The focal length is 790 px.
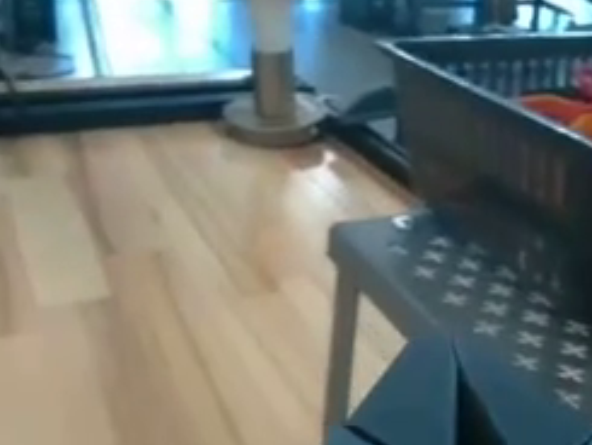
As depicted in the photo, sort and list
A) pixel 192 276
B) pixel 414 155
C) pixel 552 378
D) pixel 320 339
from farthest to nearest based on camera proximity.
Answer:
1. pixel 192 276
2. pixel 320 339
3. pixel 414 155
4. pixel 552 378

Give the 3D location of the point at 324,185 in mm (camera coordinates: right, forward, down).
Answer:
(25, 625, -30)

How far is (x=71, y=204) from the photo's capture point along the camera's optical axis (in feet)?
1.88

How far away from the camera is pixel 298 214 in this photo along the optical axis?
0.57 meters

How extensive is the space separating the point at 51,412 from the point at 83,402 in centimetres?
1.4

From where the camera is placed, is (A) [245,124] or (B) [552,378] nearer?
(B) [552,378]

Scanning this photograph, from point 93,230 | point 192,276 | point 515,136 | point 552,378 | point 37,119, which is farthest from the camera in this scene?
point 37,119

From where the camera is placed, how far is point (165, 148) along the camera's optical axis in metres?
0.68

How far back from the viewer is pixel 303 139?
0.71m

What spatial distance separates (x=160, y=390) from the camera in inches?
15.13

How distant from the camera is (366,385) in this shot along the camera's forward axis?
1.277 ft

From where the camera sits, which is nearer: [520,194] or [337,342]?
[520,194]

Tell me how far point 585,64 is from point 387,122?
432 millimetres

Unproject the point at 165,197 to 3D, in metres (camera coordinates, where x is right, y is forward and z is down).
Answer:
(-0.094, 0.592, -0.019)

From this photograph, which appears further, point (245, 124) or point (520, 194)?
point (245, 124)

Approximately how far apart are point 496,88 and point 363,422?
0.21 meters

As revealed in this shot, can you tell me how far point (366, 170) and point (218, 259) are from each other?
198 millimetres

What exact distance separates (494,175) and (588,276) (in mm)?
39

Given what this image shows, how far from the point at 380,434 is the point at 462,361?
2.3 centimetres

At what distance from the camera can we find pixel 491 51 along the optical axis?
267 millimetres

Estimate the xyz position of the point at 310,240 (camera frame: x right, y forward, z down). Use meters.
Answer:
(0.012, 0.535, 0.012)

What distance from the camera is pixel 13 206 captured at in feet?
1.85

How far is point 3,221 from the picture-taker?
544mm
